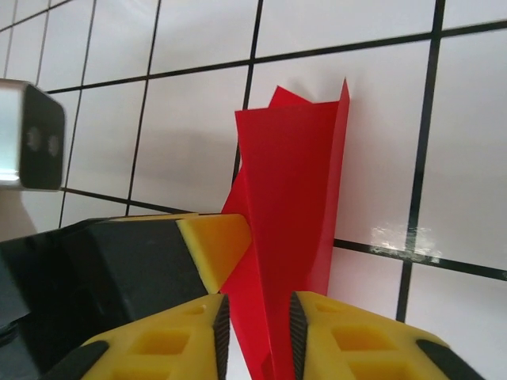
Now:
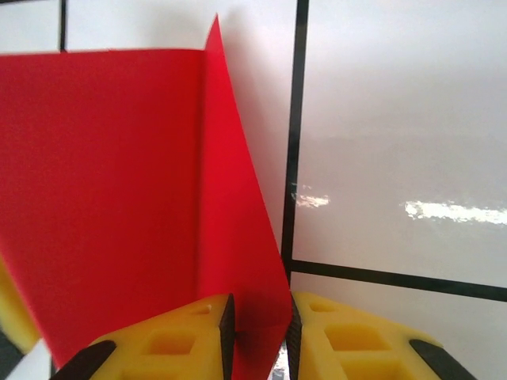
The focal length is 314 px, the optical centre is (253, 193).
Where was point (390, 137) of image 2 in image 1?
[501, 170]
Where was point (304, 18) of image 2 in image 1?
[431, 84]
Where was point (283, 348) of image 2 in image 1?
hidden
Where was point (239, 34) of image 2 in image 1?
[379, 95]
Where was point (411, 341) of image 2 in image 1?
on the gripper
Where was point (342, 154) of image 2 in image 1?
[459, 182]
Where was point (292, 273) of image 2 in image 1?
[413, 269]
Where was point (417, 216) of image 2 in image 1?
out of view
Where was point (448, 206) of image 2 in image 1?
out of view
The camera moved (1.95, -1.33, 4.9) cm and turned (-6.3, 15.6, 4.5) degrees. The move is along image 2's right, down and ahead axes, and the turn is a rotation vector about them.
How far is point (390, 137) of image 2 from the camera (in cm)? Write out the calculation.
Same point in image 1: (501, 170)
Lens distortion: small
Without the rotation = (501, 170) rotated by (6.3, -15.6, -4.5) degrees = (384, 127)
Disparity in y = 127 − 137 = -10 px
Pixels from centre = 127 − 193 = -66 px
Depth = (focal length × move down − pixels from centre × move ahead) / disparity = (314 × (-1.33) − (-66) × 4.9) / (-10) = (-417.62 − (-323.4)) / (-10) = -94.22 / (-10) = 9.4 cm
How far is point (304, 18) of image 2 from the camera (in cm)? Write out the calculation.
Same point in image 1: (431, 84)
Lens distortion: small
Without the rotation = (431, 84) rotated by (6.3, -15.6, -4.5) degrees = (327, 47)
Disparity in y = 47 − 18 = 29 px
Pixels from centre = 47 − 193 = -146 px
Depth = (focal length × move down − pixels from centre × move ahead) / disparity = (314 × (-1.33) − (-146) × 4.9) / 29 = (-417.62 − (-715.4)) / 29 = 297.78 / 29 = 10.3 cm
